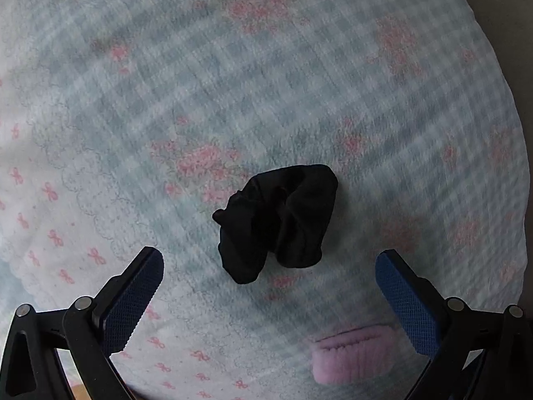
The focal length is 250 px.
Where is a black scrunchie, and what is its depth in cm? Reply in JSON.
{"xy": [280, 213], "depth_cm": 12.9}
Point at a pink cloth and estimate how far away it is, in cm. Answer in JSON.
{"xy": [360, 354], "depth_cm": 18.0}
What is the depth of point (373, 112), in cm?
15.8
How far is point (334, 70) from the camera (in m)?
0.150
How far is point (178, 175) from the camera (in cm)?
14.8
